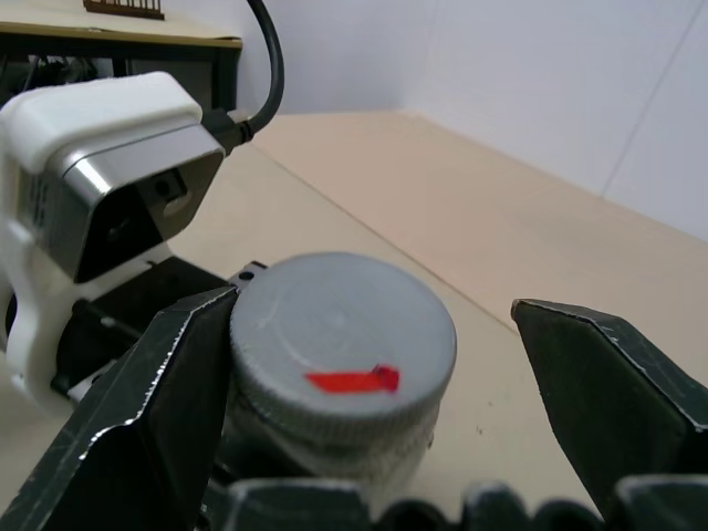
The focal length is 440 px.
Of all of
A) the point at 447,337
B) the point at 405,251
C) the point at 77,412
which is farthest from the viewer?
the point at 405,251

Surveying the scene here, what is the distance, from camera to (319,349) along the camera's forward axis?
81 mm

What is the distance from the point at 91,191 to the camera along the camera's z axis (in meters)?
0.090

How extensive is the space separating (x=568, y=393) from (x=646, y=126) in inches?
25.65

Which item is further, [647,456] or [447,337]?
[447,337]

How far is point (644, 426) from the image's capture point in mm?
62

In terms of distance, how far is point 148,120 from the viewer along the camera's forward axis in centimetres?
10.5

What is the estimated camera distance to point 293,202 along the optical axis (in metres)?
0.439

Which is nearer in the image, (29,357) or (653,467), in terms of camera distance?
(653,467)

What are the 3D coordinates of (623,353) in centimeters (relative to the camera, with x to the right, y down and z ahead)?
(4.2, 1.4, 6.7)

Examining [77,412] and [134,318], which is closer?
[77,412]

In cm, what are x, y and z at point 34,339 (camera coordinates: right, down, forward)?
(-8.6, 2.1, 11.8)

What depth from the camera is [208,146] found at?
11.4cm

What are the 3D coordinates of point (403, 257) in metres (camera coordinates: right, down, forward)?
(0.048, -0.006, 0.385)

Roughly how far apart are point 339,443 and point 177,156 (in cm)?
7.7

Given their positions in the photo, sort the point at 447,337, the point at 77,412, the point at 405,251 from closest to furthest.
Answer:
the point at 77,412
the point at 447,337
the point at 405,251

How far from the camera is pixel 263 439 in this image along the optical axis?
0.085 m

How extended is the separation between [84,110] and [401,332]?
0.084 m

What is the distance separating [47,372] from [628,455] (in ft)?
0.466

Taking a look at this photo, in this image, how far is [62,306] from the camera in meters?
0.121

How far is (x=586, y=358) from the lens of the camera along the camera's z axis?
7.4 cm

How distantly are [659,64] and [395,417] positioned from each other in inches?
26.86

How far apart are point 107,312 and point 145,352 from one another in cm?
7.0
